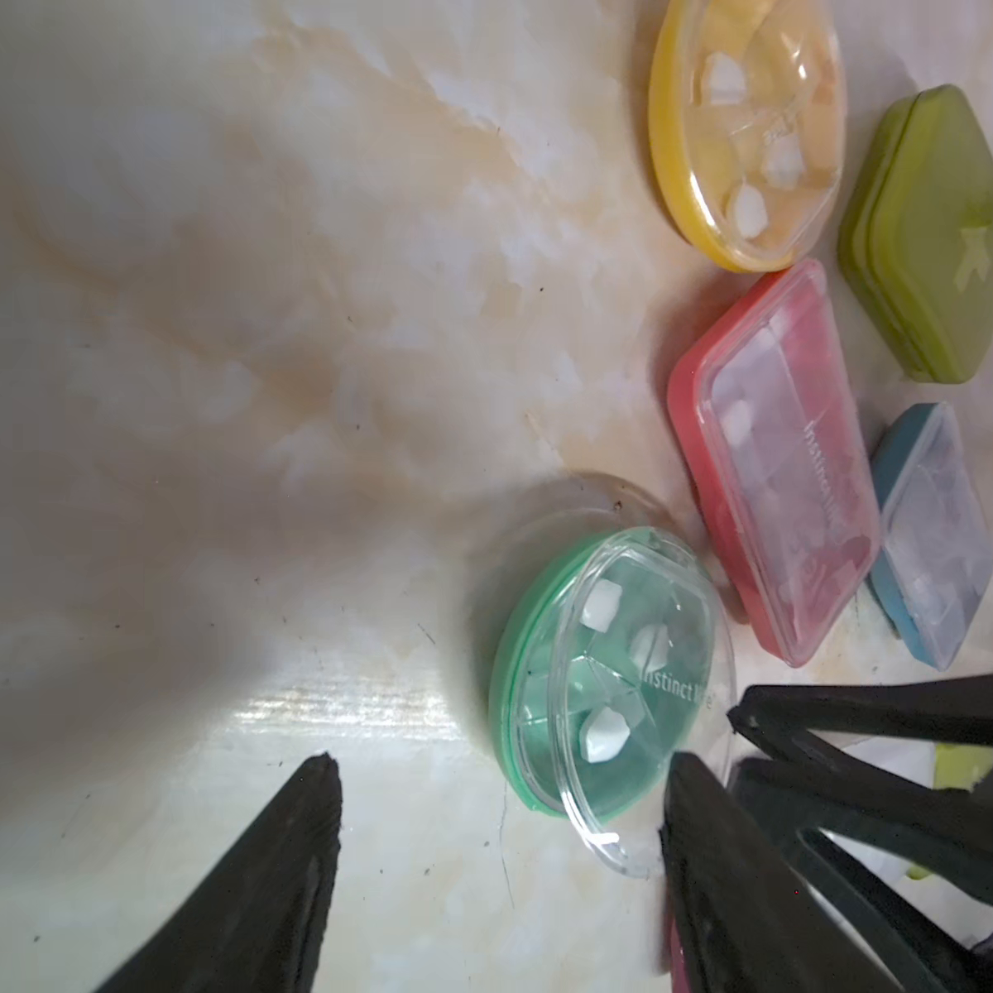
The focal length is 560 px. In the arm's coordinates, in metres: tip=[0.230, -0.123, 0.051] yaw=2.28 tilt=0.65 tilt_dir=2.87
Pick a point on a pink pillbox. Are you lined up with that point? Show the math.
Pink pillbox: pixel (776, 465)
Going straight down, the gripper lands at: (400, 697)
Gap right in the picture ~ 0.109 m
Gap up in the picture ~ 0.046 m
Picture right, in the arm's axes = (cos(yaw), sin(yaw)) = (cos(2.28), sin(2.28)) = (-0.651, 0.759)
Picture up, in the arm's axes = (-sin(yaw), cos(yaw)) = (-0.759, -0.651)
Move = gap right * picture right + gap up * picture up = 0.109 * (-0.651, 0.759) + 0.046 * (-0.759, -0.651) = (-0.106, 0.053) m
New position = tip + move = (0.230, -0.123) + (-0.106, 0.053) = (0.124, -0.070) m
Distance to move = sqrt((-0.106)**2 + 0.053**2) = 0.119 m
Lined up (within 0.02 m)? 0.119 >= 0.02, so no
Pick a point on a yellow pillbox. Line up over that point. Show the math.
Yellow pillbox: pixel (747, 130)
Going straight down, the gripper lands at: (400, 697)
Gap right in the picture ~ 0.098 m
Gap up in the picture ~ 0.132 m
Picture right, in the arm's axes = (cos(yaw), sin(yaw)) = (cos(2.28), sin(2.28)) = (-0.651, 0.759)
Picture up, in the arm's axes = (-sin(yaw), cos(yaw)) = (-0.759, -0.651)
Move = gap right * picture right + gap up * picture up = 0.098 * (-0.651, 0.759) + 0.132 * (-0.759, -0.651) = (-0.164, -0.012) m
New position = tip + move = (0.230, -0.123) + (-0.164, -0.012) = (0.066, -0.135) m
Distance to move = sqrt((-0.164)**2 + (-0.012)**2) = 0.164 m
Lined up to begin with (within 0.02 m)? 0.164 >= 0.02, so no
